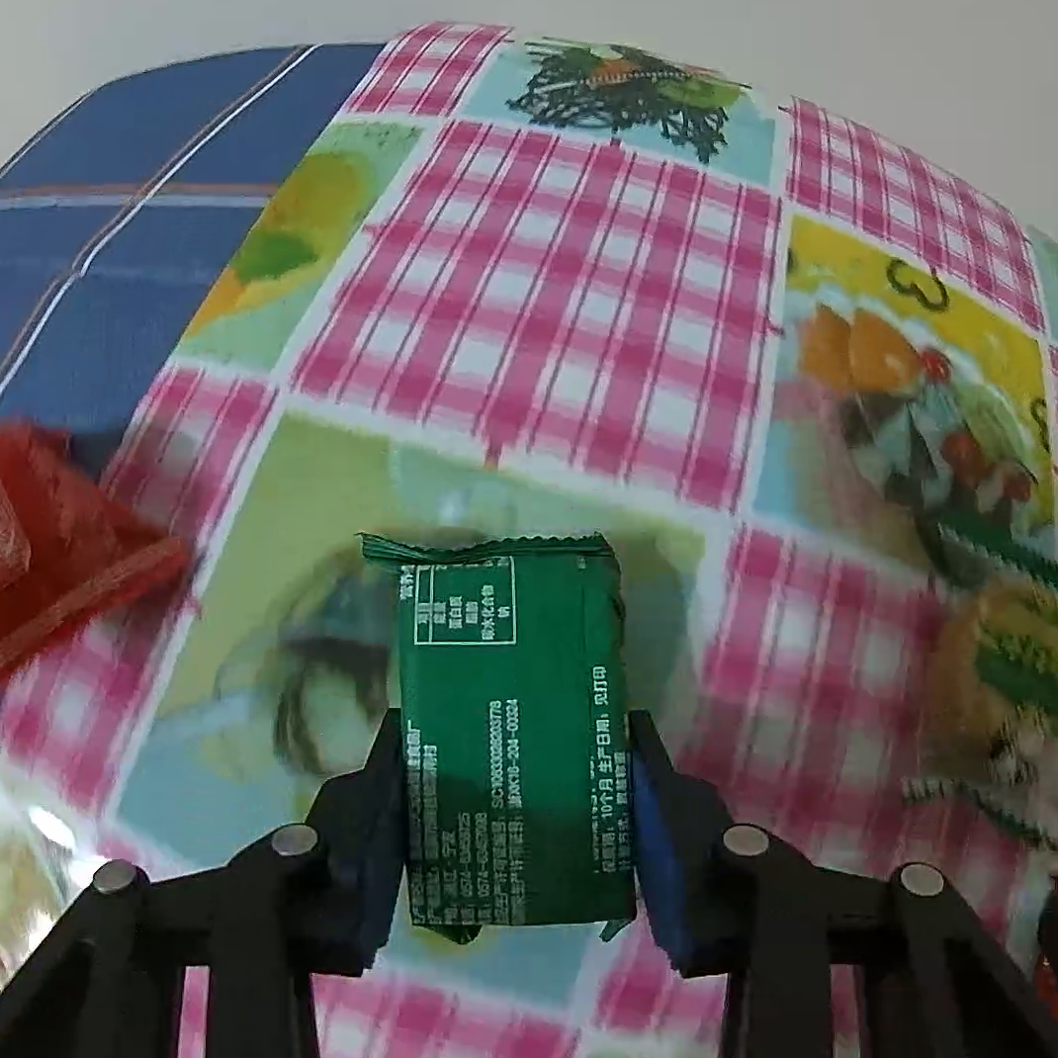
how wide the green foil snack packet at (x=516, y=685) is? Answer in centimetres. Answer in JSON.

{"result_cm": 3.9}

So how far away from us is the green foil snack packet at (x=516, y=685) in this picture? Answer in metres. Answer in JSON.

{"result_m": 0.105}

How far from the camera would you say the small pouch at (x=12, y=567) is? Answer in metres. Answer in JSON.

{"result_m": 0.105}

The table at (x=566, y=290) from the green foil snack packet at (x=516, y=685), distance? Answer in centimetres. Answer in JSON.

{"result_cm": 11.5}

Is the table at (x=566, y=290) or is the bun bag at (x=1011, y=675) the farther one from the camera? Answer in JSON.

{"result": "table"}

